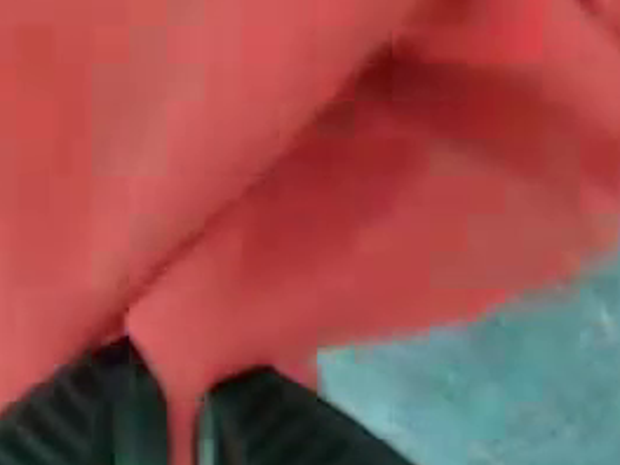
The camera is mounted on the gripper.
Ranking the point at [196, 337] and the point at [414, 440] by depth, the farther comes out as the point at [414, 440].
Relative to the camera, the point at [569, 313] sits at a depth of 205 mm.
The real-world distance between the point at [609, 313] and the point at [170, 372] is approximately 107 mm.
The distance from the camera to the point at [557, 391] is 211 mm.
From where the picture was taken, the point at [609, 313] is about 205 mm away.
